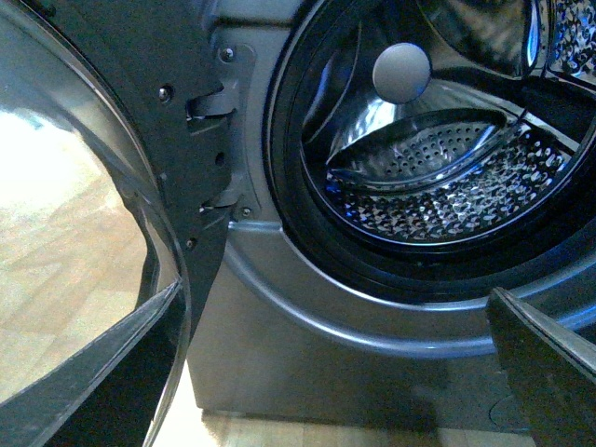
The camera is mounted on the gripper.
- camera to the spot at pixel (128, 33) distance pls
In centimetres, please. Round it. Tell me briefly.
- Seen from the camera, the spot at pixel (128, 33) lies at a depth of 20 cm.
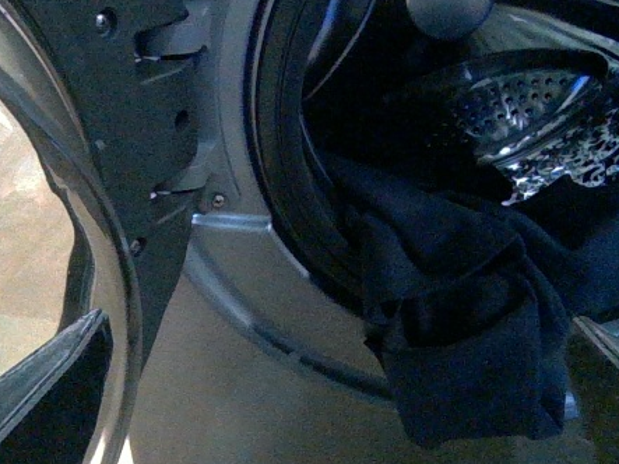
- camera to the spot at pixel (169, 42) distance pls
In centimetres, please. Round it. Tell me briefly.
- Seen from the camera, the spot at pixel (169, 42) lies at a depth of 29 cm.
